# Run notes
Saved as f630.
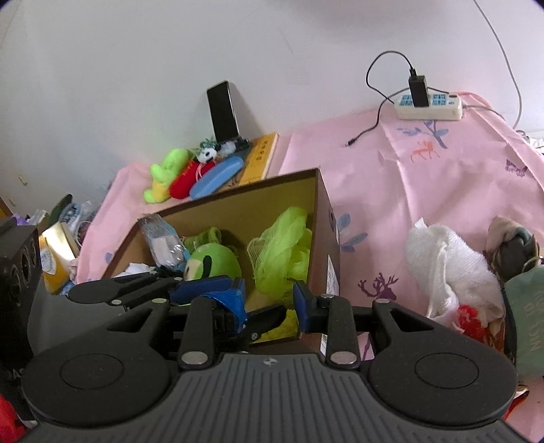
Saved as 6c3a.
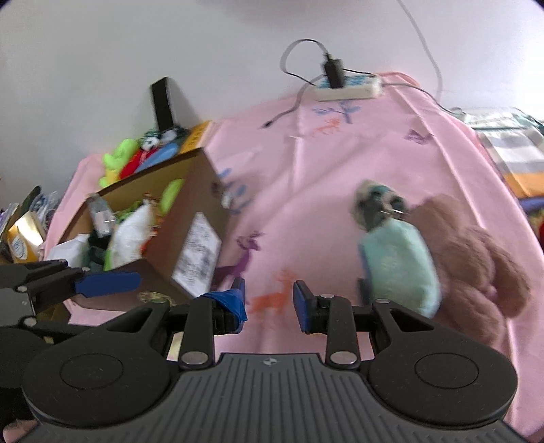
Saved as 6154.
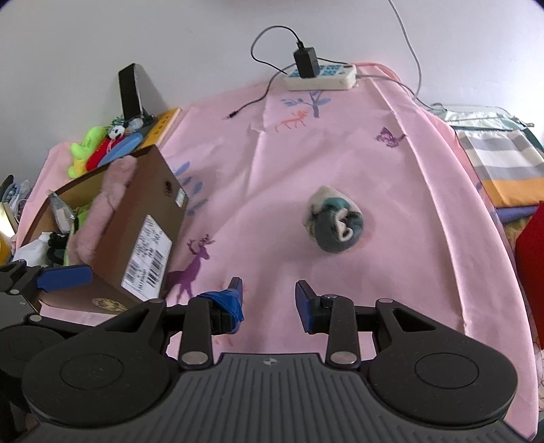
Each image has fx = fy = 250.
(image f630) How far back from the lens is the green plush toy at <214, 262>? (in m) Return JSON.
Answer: {"result_m": 0.299}
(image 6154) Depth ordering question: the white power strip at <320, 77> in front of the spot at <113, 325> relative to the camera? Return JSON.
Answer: {"result": false}
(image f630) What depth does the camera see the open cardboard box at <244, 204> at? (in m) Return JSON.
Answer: {"result_m": 0.345}
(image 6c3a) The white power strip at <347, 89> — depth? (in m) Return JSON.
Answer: {"result_m": 0.518}
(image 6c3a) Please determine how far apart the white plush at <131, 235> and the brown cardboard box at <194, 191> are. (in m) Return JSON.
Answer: {"result_m": 0.105}
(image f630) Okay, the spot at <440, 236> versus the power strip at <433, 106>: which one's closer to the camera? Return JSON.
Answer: {"result": "spot at <440, 236>"}
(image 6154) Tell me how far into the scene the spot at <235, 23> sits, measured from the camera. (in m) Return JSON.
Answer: {"result_m": 0.485}
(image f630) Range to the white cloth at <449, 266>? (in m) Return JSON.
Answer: {"result_m": 0.185}
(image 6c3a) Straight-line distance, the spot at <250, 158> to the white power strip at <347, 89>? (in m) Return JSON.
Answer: {"result_m": 0.287}
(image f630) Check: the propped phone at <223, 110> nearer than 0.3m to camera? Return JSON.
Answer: {"result": false}
